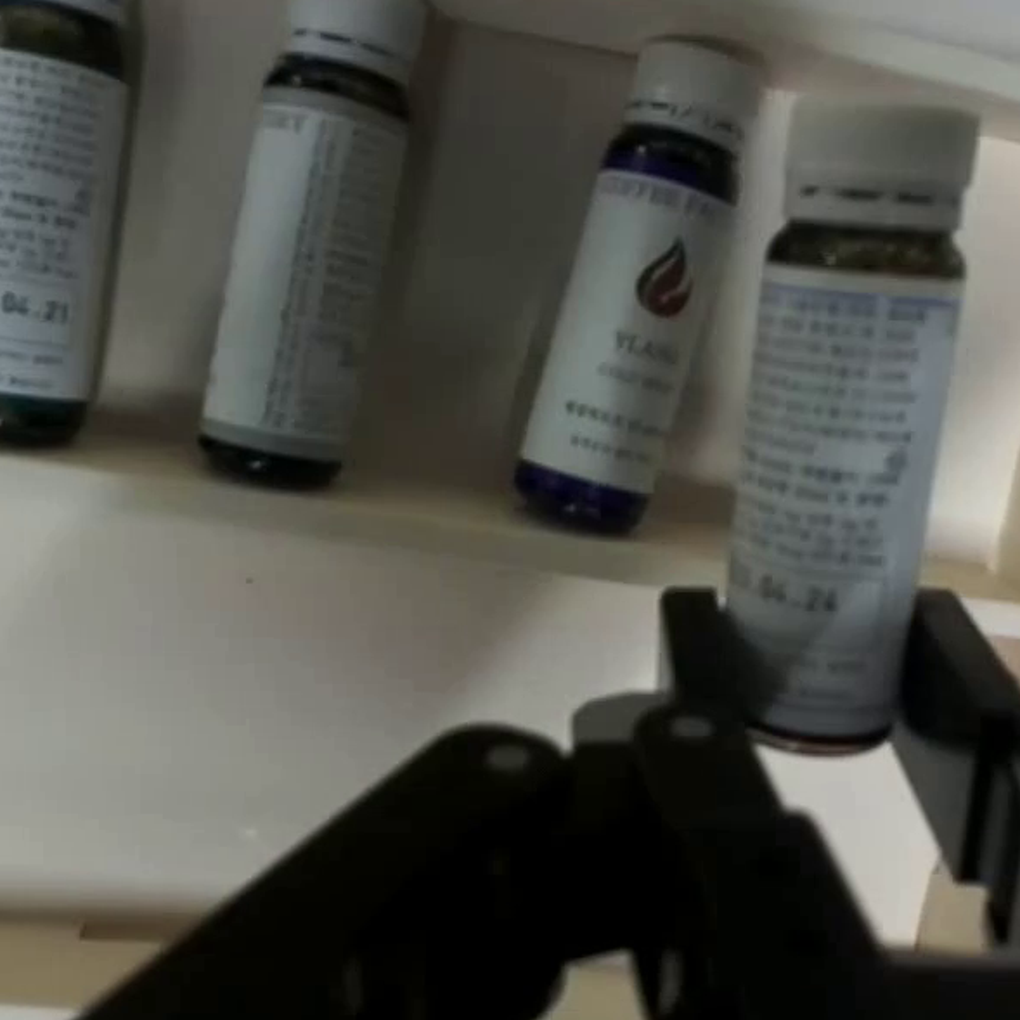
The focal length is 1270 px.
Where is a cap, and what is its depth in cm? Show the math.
Location: (359, 14)
Opposite edges: (289, 1), (421, 37)
Size in pixels = sqrt((421 - 289)^2 + (37 - 1)^2) = 137 px
Actual size: about 2.0 cm
Depth = focal length * actual size / size in pixels = 1270 * 2.0 / 137 = 18.5 cm
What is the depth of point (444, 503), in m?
0.214
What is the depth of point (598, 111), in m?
0.217
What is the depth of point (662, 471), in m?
0.224
